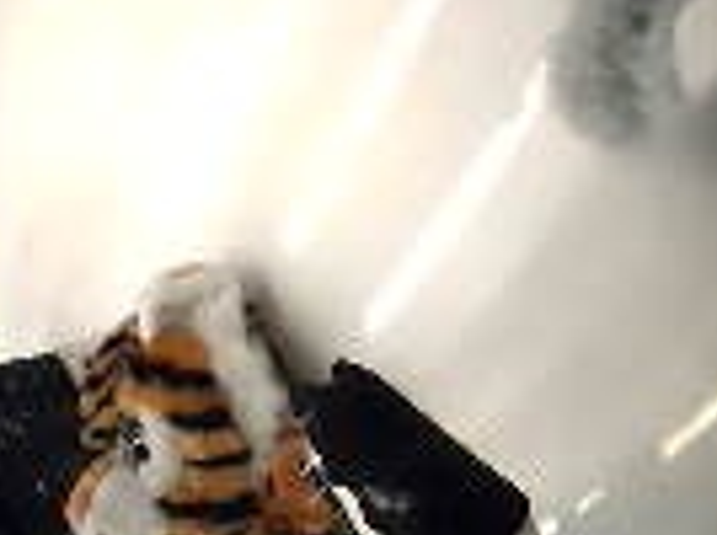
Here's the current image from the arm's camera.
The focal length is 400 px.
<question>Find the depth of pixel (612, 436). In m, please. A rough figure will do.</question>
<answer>0.10 metres</answer>
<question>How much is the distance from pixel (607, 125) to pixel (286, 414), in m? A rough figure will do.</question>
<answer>0.11 metres</answer>
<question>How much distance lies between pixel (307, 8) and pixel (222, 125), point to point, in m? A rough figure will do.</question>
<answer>0.05 metres</answer>
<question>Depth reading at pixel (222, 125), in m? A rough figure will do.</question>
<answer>0.14 metres</answer>
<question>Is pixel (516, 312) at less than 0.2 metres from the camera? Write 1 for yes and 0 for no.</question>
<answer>1</answer>
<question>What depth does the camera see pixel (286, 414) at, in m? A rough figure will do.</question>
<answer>0.12 metres</answer>
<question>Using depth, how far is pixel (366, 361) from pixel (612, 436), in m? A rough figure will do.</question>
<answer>0.07 metres</answer>
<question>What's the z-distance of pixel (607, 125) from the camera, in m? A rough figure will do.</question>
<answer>0.08 metres</answer>
